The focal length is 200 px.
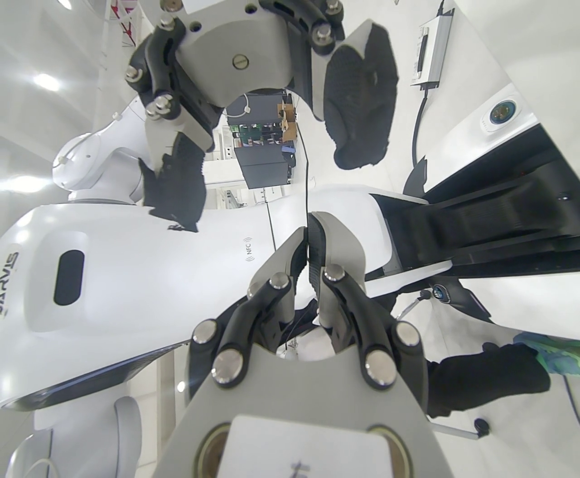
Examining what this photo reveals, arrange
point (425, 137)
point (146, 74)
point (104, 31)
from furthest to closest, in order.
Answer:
point (104, 31) > point (425, 137) > point (146, 74)

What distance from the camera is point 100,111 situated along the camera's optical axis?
4.363m

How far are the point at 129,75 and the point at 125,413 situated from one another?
0.474 m

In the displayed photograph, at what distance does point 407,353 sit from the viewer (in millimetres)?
64

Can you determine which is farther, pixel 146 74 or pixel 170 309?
pixel 170 309

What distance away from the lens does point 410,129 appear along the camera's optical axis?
1.231 metres

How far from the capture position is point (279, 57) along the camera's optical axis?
104mm

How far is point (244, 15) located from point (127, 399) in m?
0.523

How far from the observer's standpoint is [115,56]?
15.554 ft

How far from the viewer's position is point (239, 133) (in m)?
4.359

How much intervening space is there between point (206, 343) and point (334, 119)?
0.341 feet

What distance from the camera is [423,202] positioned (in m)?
0.637

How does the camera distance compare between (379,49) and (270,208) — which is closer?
(379,49)

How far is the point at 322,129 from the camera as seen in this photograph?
112.39 inches

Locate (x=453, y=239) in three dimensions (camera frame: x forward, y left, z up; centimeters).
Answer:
(57.8, -42.0, -4.7)

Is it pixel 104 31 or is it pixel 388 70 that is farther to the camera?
pixel 104 31

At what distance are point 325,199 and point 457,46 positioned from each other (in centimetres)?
111.3

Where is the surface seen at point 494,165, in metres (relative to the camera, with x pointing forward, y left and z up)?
(0.532, -0.493, 0.152)

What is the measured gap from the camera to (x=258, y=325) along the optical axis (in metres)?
0.067

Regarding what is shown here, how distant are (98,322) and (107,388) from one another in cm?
13.6

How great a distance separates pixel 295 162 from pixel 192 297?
193.40 inches

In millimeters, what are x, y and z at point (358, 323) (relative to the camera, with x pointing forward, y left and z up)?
(64, -16, -32)

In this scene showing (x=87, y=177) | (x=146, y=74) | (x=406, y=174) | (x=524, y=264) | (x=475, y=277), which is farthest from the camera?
(x=406, y=174)
